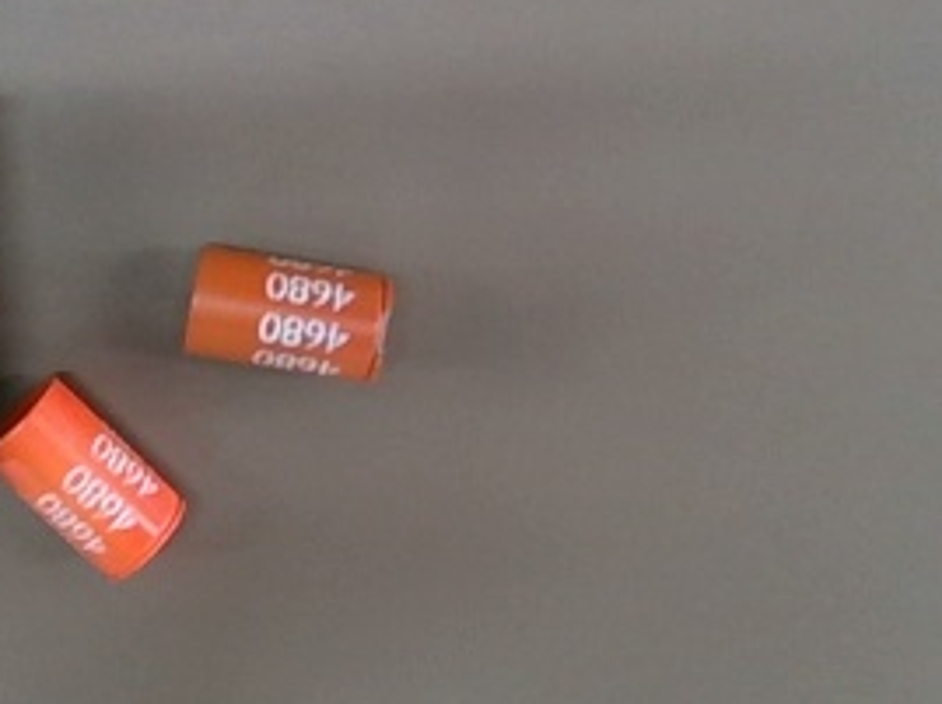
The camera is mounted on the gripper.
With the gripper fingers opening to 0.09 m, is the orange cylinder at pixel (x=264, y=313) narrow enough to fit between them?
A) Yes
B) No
A) Yes
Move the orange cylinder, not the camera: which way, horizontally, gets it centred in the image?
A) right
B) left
A) right
